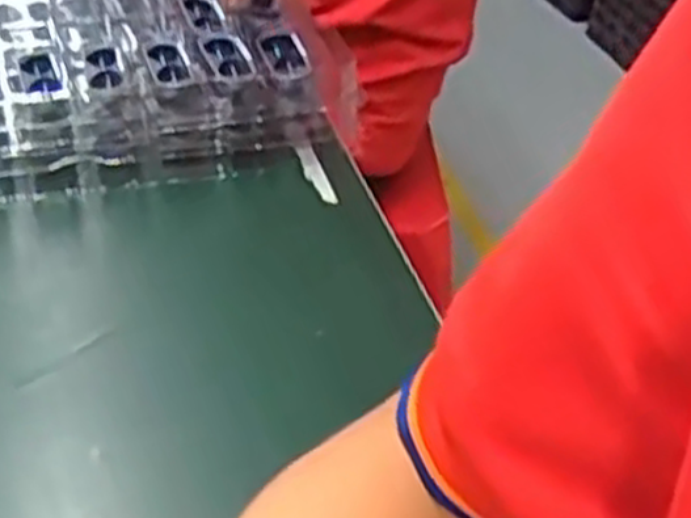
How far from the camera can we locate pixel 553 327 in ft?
0.891

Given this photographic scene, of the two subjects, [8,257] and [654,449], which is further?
[8,257]

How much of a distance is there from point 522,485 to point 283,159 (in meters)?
0.376

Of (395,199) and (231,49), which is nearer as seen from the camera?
(231,49)

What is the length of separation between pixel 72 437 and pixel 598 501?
23.7 cm

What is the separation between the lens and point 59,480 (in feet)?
1.339

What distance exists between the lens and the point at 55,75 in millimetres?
604

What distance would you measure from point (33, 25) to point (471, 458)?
0.505m

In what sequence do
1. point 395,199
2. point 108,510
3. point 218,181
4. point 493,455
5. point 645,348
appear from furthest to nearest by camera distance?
1. point 395,199
2. point 218,181
3. point 108,510
4. point 493,455
5. point 645,348

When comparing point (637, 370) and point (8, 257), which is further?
point (8, 257)

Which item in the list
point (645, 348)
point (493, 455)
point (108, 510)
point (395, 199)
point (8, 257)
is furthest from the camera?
point (395, 199)

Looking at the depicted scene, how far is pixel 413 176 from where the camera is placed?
1104 millimetres

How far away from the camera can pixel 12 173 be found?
57.4 cm

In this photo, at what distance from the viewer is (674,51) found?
0.262 metres

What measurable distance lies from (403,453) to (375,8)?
699 mm

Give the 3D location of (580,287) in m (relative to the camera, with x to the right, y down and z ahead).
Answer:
(0.057, 0.008, 0.266)

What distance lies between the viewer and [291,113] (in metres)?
0.629

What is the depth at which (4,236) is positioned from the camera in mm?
566

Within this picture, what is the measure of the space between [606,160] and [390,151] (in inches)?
31.67

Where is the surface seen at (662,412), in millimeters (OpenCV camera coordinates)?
(77, 38, 264)

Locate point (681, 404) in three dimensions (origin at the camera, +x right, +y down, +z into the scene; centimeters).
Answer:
(8.0, 3.6, 26.1)

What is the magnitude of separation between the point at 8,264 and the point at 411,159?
0.622m

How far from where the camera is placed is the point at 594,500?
0.283m
